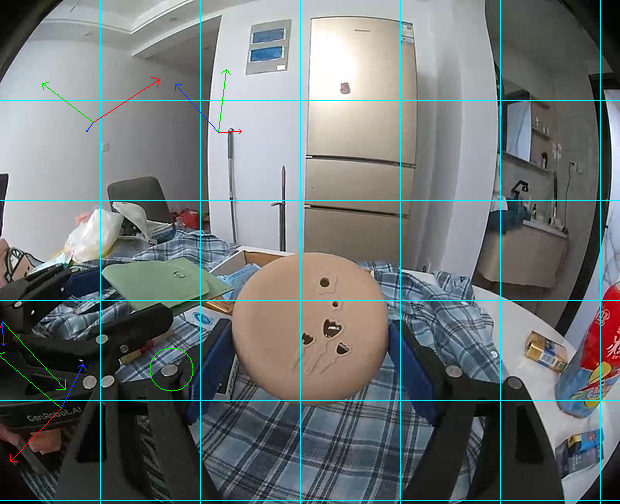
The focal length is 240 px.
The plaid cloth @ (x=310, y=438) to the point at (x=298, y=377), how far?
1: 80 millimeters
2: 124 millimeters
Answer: 2
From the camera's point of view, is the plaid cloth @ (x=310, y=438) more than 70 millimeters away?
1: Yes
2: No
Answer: 1
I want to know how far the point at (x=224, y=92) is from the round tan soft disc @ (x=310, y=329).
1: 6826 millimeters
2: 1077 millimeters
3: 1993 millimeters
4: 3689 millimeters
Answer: 3
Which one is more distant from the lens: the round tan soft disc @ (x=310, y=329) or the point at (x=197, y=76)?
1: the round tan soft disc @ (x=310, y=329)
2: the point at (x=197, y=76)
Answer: 2
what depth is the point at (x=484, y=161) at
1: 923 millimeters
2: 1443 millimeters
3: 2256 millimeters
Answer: 1
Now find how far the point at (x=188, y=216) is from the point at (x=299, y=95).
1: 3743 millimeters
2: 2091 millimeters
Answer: 2
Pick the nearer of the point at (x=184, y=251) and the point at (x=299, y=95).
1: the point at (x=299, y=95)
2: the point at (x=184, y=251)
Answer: 2
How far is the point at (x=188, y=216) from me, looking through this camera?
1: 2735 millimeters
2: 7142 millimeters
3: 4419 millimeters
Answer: 1
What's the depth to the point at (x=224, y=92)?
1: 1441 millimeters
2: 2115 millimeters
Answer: 1
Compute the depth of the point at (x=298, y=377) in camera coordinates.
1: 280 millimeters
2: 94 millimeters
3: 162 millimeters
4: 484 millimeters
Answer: 2
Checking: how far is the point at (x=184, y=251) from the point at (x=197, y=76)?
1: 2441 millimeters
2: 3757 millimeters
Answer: 2
